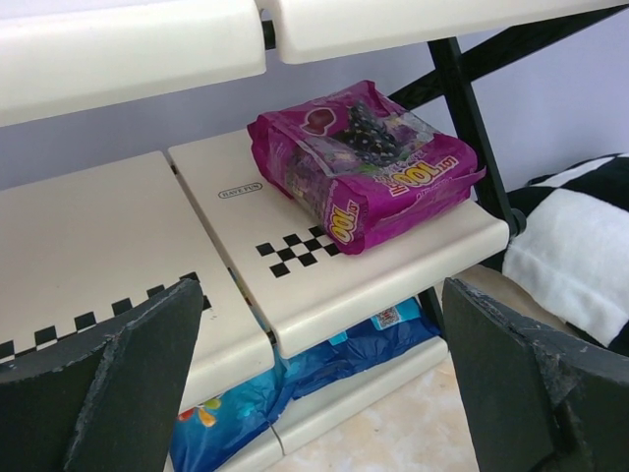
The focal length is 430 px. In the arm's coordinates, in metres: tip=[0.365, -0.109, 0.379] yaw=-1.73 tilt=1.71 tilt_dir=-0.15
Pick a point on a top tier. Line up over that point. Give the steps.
Top tier: at (9, 61)
Spot straight below the gripper: (306, 443)
Offset right in the picture ≈ -0.085 m
Offset up in the picture ≈ 0.013 m
Picture right, in the arm's axes = (cos(yaw), sin(yaw)) = (cos(-1.73), sin(-1.73)) = (-0.159, -0.987)
Picture up, in the arm's axes = (-sin(yaw), cos(yaw)) = (0.987, -0.159)
Move = offset right × picture right + offset up × picture up = -0.085 × (-0.159, -0.987) + 0.013 × (0.987, -0.159) = (0.026, 0.082) m
Target = tip + move = (0.365, -0.109) + (0.026, 0.082) = (0.391, -0.027) m
Length of the move = √(0.026² + 0.082²) = 0.086 m
Lined up already (within 0.02 m)? 0.086 ≥ 0.02, so no
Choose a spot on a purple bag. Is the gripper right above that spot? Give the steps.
Purple bag: at (376, 172)
Spot straight below the gripper: (306, 443)
Offset right in the picture ≈ 0.048 m
Offset up in the picture ≈ 0.182 m
Picture right, in the arm's axes = (cos(yaw), sin(yaw)) = (cos(-1.73), sin(-1.73)) = (-0.159, -0.987)
Picture up, in the arm's axes = (-sin(yaw), cos(yaw)) = (0.987, -0.159)
Move = offset right × picture right + offset up × picture up = 0.048 × (-0.159, -0.987) + 0.182 × (0.987, -0.159) = (0.172, -0.076) m
Target = tip + move = (0.365, -0.109) + (0.172, -0.076) = (0.537, -0.185) m
Length of the move = √(0.172² + (-0.076)²) = 0.188 m
Lined up (within 0.02 m)? 0.188 ≥ 0.02, so no
